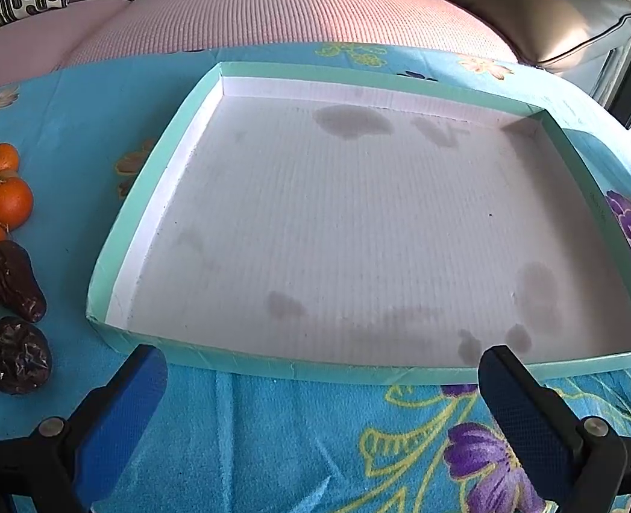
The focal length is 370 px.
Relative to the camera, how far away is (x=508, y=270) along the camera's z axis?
19.3cm

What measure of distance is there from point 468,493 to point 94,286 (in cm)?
18.2

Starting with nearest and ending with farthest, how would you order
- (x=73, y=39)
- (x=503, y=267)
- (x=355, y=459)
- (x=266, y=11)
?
1. (x=355, y=459)
2. (x=503, y=267)
3. (x=266, y=11)
4. (x=73, y=39)

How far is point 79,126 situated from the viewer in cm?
25.9

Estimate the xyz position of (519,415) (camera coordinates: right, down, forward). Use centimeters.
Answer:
(5.1, 4.0, 7.7)

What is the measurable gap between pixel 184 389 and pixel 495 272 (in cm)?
17.2

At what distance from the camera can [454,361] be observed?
0.529 feet

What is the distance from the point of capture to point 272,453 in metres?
0.132

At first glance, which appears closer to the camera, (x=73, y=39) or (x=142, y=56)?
(x=142, y=56)

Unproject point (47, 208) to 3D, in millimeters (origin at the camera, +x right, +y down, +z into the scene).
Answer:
(-183, -30, 202)

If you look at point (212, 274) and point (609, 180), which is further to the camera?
point (609, 180)

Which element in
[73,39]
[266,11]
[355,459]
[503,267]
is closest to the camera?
[355,459]

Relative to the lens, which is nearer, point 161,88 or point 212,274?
point 212,274

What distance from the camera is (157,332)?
160 mm

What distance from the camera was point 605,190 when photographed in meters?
0.248

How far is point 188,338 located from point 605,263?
0.850ft

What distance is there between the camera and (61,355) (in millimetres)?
146

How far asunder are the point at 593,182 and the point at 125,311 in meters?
0.312

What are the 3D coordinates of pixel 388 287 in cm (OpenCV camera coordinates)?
(3.7, 1.6, 18.3)

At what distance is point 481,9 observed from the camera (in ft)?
1.767

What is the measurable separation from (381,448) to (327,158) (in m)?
0.179

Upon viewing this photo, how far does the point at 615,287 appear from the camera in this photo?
0.182 m

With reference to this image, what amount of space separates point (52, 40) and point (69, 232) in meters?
0.555
